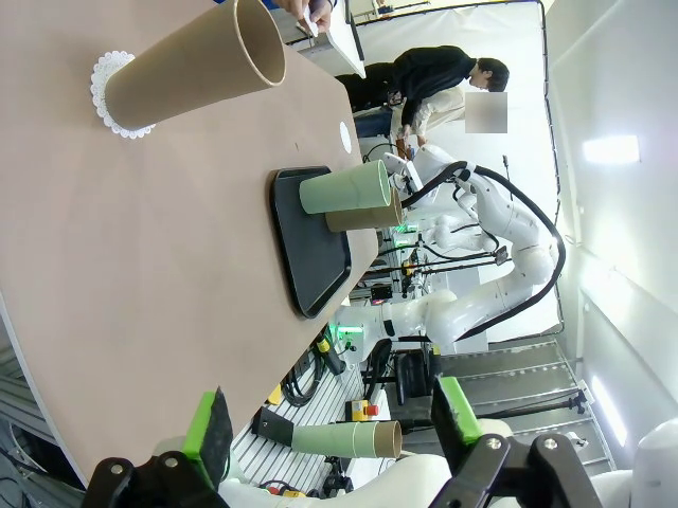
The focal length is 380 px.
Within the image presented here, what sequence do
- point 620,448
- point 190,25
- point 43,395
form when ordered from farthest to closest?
point 620,448
point 190,25
point 43,395

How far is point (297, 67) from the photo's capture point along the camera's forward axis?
2.551 ft

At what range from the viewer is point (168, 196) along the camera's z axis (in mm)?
372

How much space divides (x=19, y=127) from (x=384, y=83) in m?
2.250

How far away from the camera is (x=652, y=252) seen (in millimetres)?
2378

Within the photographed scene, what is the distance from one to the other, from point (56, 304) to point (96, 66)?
0.718 feet

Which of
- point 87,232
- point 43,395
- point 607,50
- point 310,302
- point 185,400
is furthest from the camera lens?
point 607,50

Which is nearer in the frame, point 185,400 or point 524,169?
point 185,400

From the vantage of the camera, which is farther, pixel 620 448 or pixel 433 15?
pixel 620 448

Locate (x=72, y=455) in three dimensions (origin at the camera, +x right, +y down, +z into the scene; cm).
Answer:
(-20.3, 15.0, 21.4)

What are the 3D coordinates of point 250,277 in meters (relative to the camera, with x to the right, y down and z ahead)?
(-0.119, 0.025, 0.509)

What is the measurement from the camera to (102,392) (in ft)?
0.848

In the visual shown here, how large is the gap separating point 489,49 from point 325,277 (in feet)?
9.343

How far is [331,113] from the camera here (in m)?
0.976

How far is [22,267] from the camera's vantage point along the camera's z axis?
20.6 centimetres

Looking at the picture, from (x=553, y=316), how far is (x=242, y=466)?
156.56 inches

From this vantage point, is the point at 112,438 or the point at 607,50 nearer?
the point at 112,438

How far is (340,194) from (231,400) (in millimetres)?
398

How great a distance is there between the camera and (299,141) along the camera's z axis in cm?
73.9

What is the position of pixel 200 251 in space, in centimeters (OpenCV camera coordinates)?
(-15.6, -0.9, 41.5)

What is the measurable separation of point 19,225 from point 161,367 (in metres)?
0.188

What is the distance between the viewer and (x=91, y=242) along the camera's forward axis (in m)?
0.272

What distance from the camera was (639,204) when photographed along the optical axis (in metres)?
2.470
